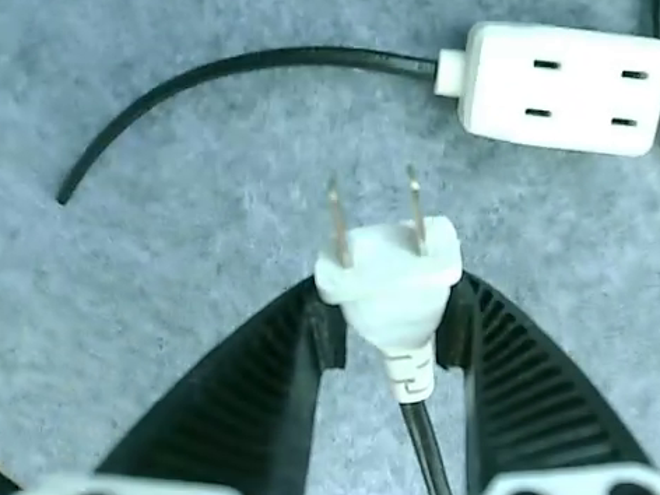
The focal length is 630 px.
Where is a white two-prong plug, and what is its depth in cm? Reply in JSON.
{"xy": [390, 274], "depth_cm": 11.0}
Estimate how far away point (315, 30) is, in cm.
16.8
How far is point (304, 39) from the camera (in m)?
0.169
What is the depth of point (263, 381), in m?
0.095
